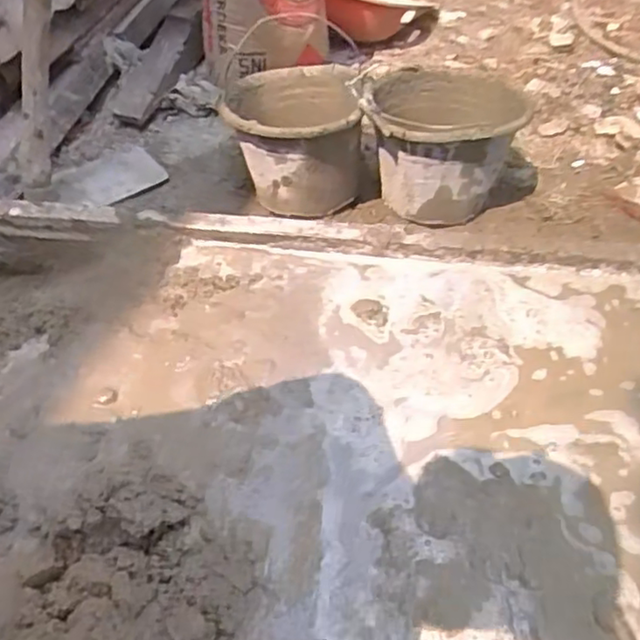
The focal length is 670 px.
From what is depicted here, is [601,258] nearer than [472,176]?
Yes

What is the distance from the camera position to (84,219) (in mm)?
1100

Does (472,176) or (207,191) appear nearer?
(472,176)

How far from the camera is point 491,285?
1004mm

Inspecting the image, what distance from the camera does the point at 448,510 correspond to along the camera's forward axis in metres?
0.740

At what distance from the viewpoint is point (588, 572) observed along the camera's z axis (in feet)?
2.288

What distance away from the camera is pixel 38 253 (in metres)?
1.128

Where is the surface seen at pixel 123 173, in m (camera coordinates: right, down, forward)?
(-0.403, -0.301, 1.373)

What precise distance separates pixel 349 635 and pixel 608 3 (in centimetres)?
217.8

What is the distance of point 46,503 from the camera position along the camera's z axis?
0.747 m

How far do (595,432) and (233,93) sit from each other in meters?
0.927

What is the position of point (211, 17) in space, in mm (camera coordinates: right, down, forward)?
(-241, -671, 1481)

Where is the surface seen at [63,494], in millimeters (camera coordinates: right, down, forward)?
(-288, 195, 750)

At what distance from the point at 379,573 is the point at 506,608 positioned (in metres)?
0.132

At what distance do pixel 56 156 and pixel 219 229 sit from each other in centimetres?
61.4

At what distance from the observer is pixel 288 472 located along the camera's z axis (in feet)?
2.553

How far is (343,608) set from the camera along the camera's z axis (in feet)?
2.271

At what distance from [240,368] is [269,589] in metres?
0.288

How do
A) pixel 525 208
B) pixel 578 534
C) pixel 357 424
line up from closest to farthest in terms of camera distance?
pixel 578 534 < pixel 357 424 < pixel 525 208

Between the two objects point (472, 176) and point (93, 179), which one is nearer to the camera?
point (472, 176)

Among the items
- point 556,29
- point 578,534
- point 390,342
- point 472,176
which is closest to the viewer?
point 578,534

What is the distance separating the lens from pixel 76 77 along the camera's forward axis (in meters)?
1.526

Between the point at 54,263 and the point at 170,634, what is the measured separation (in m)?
0.705
